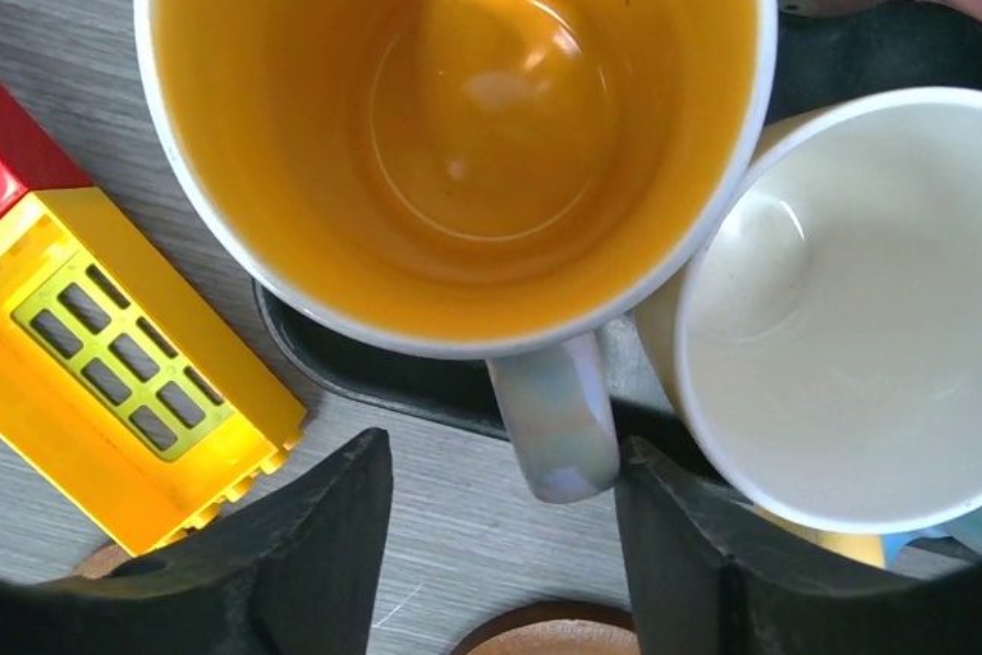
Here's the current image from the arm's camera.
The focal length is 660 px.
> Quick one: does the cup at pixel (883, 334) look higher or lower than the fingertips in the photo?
higher
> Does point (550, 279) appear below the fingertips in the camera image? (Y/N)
N
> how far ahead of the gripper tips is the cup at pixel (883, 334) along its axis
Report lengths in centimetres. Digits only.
2.7
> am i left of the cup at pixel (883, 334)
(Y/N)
Y
